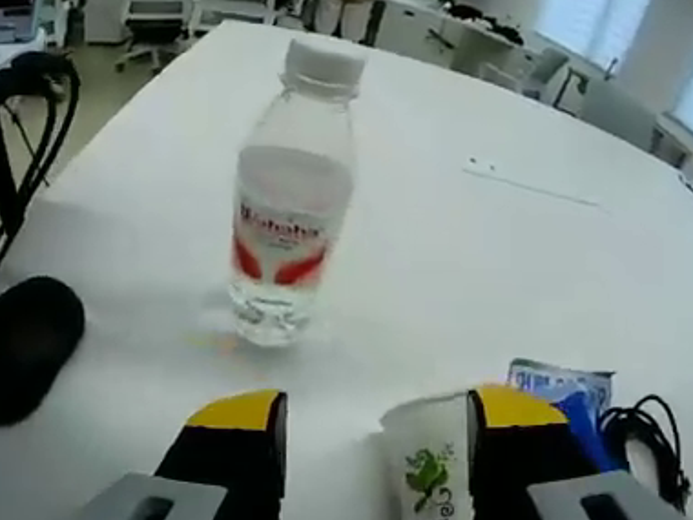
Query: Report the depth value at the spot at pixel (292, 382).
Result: Maybe 22 cm.
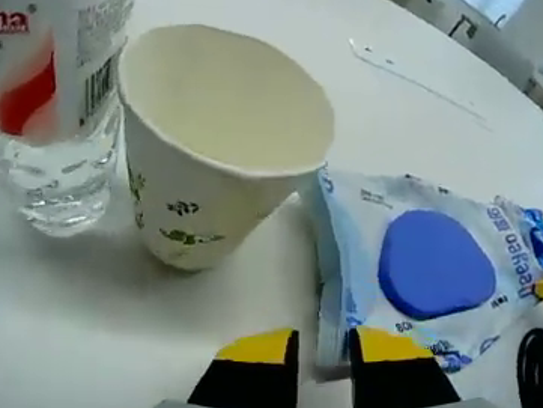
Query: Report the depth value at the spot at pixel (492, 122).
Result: Maybe 45 cm.
